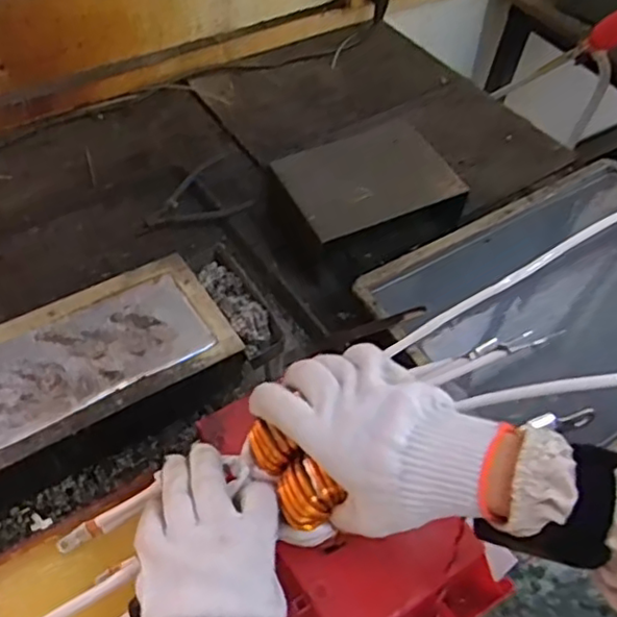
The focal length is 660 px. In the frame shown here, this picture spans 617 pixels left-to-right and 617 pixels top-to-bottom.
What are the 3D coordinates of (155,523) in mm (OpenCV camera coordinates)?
(-101, 142, 431)

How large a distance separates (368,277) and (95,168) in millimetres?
432

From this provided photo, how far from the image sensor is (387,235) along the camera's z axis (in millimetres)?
819

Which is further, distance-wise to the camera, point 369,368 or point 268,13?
point 268,13

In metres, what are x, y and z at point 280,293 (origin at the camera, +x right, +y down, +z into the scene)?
(-0.033, -0.018, 0.760)

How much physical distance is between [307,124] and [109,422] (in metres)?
0.608

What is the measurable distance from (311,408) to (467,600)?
0.749 feet

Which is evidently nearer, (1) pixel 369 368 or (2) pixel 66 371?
(1) pixel 369 368

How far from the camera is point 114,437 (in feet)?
1.881

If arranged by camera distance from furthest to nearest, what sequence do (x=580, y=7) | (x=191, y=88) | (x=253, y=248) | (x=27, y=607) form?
(x=580, y=7)
(x=191, y=88)
(x=253, y=248)
(x=27, y=607)

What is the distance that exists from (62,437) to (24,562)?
3.91 inches

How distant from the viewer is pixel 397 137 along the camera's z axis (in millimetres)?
864

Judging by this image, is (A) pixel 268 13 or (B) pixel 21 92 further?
(A) pixel 268 13

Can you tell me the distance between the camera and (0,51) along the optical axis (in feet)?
2.860

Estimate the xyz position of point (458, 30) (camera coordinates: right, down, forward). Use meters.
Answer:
(0.340, -0.634, 1.505)

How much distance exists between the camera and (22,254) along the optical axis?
2.515 feet

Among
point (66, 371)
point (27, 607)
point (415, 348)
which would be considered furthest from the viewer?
point (415, 348)

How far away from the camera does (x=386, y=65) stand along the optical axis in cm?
113.0

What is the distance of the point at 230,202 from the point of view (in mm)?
843

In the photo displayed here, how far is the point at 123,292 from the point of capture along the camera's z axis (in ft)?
2.110

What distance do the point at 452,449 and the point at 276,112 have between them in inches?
30.09

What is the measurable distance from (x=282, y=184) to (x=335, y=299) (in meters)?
0.153

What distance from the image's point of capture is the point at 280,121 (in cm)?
100.7
